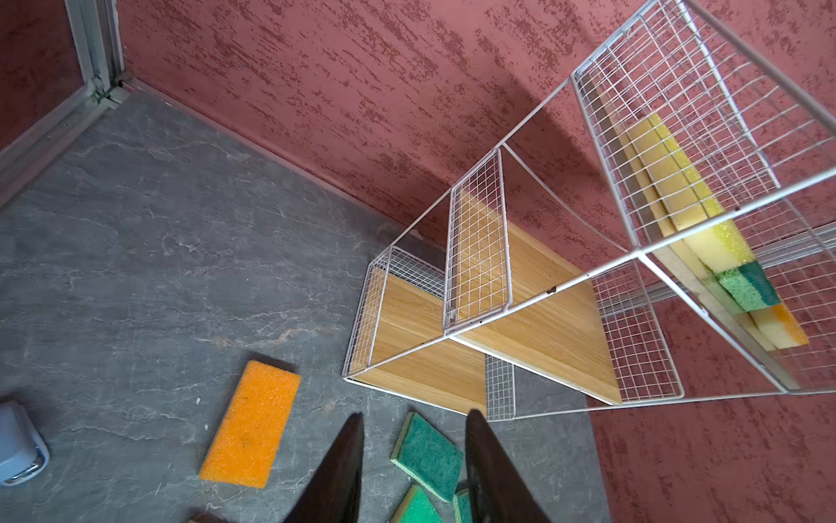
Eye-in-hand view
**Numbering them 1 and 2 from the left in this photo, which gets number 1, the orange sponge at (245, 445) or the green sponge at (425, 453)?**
the orange sponge

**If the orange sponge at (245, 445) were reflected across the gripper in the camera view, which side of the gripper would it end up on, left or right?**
right

